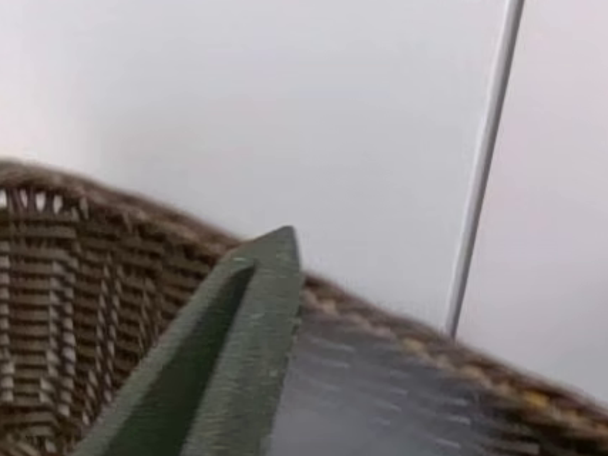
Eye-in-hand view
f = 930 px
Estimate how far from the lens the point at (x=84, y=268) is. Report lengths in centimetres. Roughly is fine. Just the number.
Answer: 35
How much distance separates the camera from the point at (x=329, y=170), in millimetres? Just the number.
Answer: 305
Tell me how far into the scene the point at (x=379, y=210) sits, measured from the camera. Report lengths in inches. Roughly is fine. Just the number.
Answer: 12
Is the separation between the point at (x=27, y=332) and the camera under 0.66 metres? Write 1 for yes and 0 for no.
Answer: 1
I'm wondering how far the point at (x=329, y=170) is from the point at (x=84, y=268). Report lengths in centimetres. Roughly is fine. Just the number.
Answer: 10
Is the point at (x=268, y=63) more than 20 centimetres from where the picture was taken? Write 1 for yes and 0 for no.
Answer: 1
